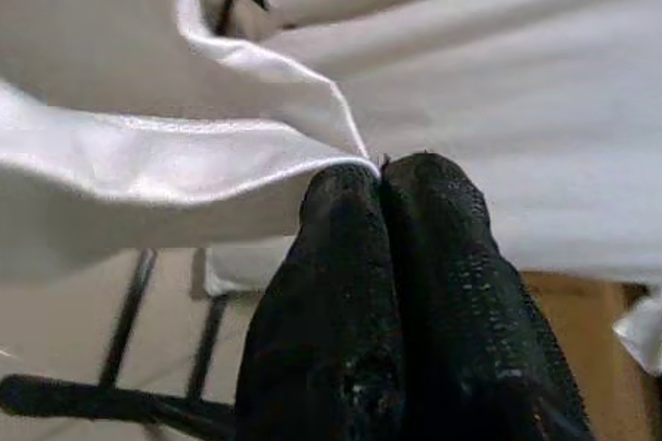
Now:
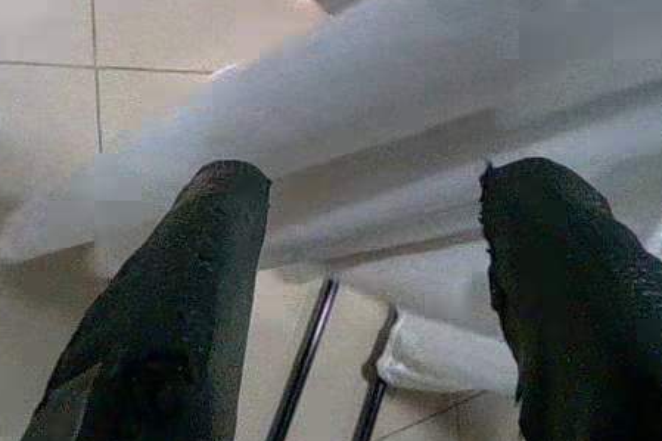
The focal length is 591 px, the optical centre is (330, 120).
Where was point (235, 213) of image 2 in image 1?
on the gripper
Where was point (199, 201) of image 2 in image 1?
on the gripper
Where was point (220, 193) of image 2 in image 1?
on the gripper
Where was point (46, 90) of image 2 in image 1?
out of view
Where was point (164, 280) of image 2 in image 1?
on the gripper
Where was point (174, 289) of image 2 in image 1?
on the gripper
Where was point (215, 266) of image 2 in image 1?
on the gripper
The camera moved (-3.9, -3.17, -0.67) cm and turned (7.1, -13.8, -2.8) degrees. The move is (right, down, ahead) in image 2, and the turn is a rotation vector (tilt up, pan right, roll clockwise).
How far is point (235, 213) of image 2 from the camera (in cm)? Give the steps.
Match in image 1: it moves with the camera, so can't triangulate
Estimated depth ≈ 8.4 cm
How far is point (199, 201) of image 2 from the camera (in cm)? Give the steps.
Match in image 1: it moves with the camera, so can't triangulate
Estimated depth ≈ 8.3 cm
